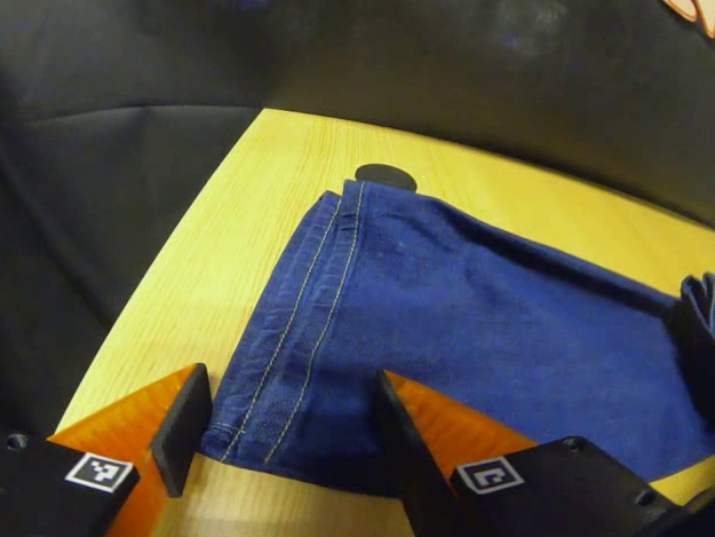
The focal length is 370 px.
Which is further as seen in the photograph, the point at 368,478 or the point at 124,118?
the point at 124,118

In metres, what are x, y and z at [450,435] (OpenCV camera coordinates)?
(0.028, 0.053, 0.090)

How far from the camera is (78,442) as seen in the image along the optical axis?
63 mm

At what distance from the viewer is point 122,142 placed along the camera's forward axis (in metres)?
0.30

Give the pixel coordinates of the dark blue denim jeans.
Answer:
(478, 332)

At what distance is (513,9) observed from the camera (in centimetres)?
20.1

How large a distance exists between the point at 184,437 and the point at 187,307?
7.6 centimetres

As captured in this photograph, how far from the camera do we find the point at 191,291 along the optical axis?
6.29 inches

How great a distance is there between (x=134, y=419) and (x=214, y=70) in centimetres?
31.6

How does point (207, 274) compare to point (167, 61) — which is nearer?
point (207, 274)

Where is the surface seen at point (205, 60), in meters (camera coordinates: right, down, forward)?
(-0.127, -0.209, 0.253)

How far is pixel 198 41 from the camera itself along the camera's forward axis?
0.24 meters

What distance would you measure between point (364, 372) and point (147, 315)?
0.329 feet

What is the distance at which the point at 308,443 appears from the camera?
0.400 feet

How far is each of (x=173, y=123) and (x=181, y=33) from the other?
0.344ft

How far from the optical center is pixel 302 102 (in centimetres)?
29.8

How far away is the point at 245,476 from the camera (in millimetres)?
109

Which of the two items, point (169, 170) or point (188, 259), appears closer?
point (188, 259)
